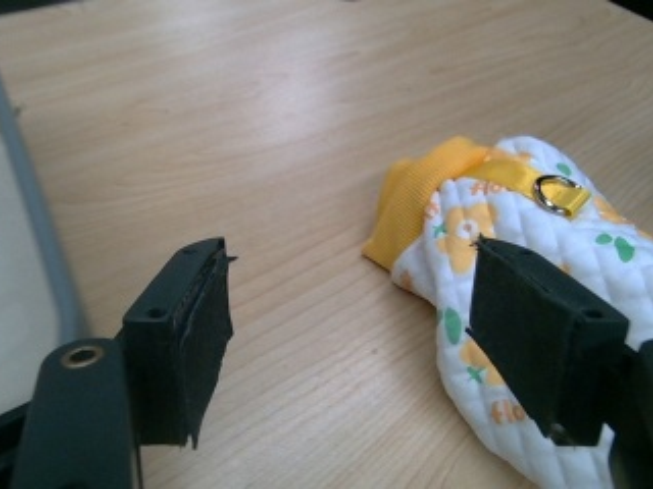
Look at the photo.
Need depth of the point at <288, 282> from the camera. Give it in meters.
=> ~0.230 m
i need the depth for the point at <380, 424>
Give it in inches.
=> ~7.6 in
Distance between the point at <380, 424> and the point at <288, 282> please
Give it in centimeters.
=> ~8.2 cm
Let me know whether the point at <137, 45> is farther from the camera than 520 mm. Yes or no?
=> no
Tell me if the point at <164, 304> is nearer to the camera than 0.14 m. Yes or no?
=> yes
